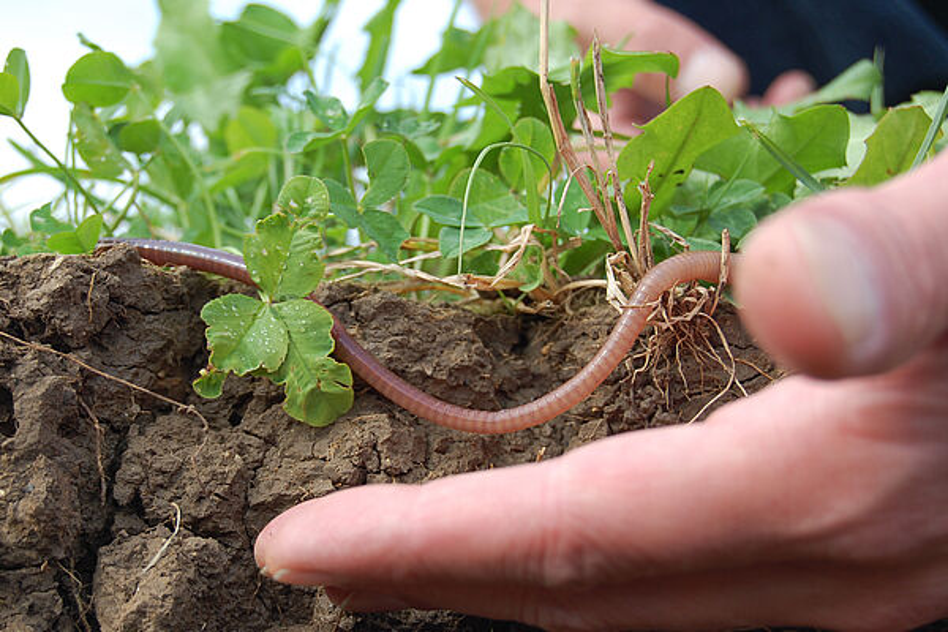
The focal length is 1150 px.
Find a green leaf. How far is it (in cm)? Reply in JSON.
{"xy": [792, 139], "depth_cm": 21.9}
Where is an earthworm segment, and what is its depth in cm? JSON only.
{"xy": [446, 410], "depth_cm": 19.3}
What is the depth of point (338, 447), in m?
0.19
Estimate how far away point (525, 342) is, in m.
0.22
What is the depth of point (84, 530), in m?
0.18
